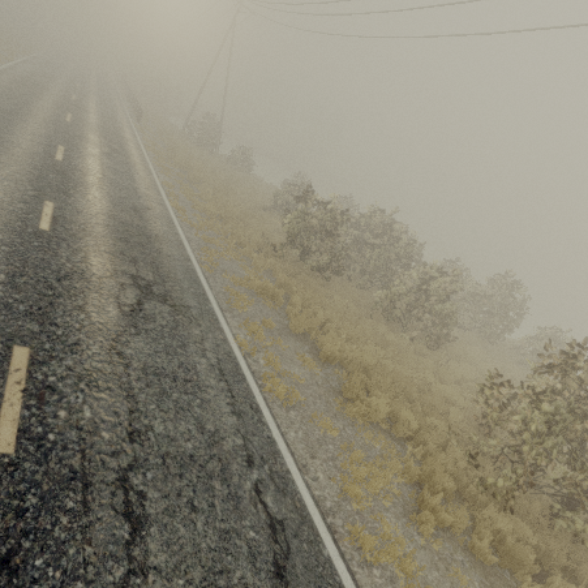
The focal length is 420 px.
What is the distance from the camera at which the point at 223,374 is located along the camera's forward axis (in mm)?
7279

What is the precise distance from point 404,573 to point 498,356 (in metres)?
16.8

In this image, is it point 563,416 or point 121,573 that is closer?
point 121,573

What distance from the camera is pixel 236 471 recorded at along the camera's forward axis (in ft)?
17.8

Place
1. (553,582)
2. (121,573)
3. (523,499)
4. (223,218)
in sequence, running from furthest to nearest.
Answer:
(223,218) → (523,499) → (553,582) → (121,573)

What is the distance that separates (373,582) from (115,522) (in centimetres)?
329

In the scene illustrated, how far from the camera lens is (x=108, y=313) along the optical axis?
23.2ft

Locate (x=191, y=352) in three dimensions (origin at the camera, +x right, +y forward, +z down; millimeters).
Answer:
(-1821, 7344, 1041)

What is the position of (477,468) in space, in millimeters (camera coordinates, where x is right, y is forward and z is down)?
(4127, 9295, 3927)

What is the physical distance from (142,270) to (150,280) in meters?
0.43

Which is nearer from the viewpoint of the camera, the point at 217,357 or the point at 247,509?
the point at 247,509

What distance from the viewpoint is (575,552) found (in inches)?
318

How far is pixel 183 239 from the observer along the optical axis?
41.7 feet

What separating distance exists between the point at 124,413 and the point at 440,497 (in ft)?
16.9

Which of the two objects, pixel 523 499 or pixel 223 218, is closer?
pixel 523 499

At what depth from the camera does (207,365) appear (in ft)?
23.8

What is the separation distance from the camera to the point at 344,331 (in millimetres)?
12179

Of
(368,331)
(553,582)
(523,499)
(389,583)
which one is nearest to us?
(389,583)

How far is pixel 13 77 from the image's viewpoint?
868 inches

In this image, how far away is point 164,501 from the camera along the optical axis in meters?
4.47

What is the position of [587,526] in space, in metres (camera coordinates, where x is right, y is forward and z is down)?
(5.25, 7.39, 4.16)
